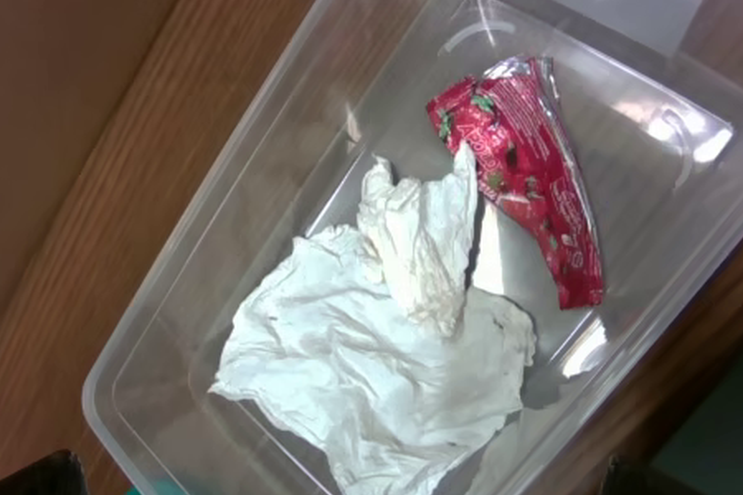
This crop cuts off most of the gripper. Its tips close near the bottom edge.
The red wrapper closer than 580mm to the fingertips? True or false?
Answer:
true
